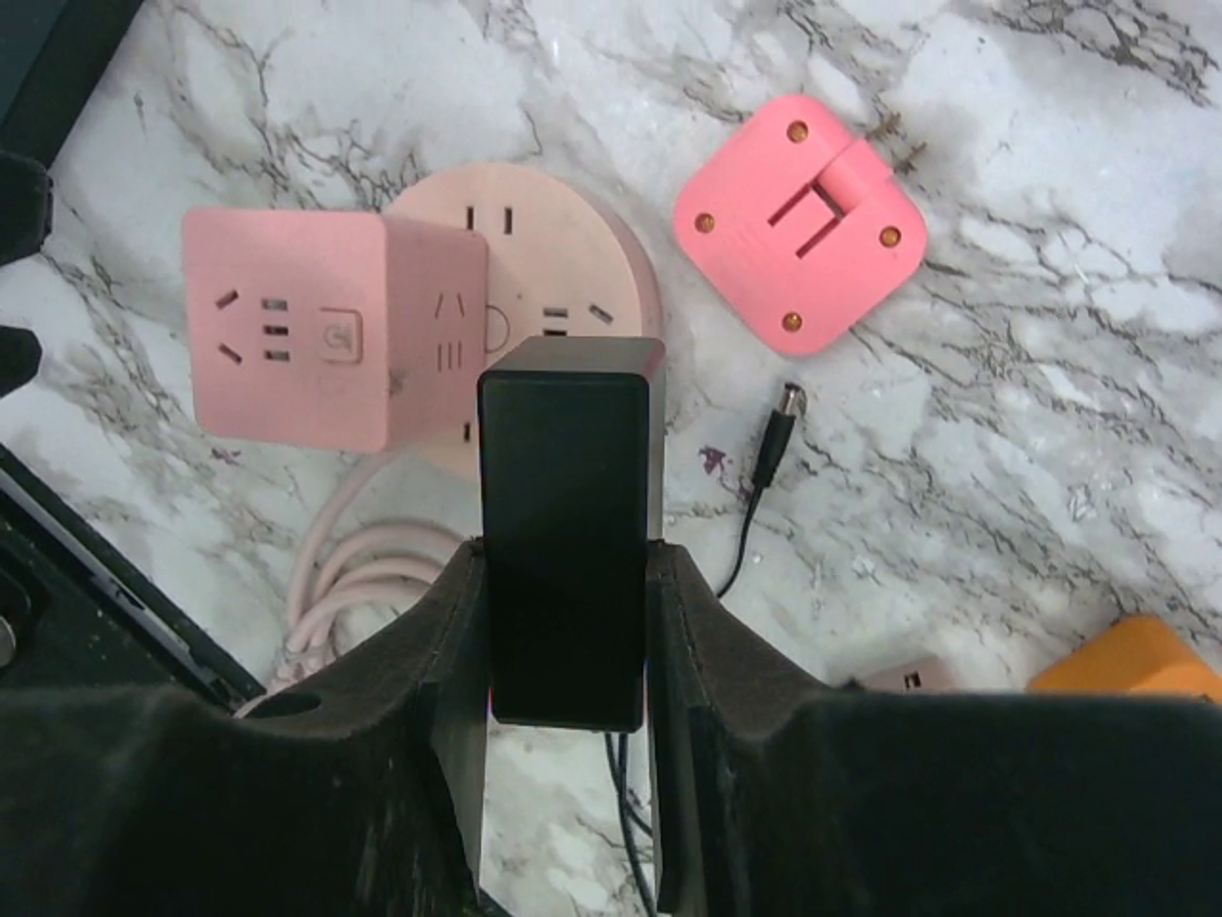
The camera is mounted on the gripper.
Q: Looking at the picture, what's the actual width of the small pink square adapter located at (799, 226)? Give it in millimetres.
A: ~58mm.
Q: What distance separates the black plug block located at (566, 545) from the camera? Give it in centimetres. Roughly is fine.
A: ~13cm.
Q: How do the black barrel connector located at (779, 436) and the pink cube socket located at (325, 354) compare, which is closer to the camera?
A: The pink cube socket.
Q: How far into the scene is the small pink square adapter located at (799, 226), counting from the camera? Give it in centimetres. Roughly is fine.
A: ~22cm.
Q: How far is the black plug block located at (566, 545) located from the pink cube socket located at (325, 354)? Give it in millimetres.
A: ~92mm.
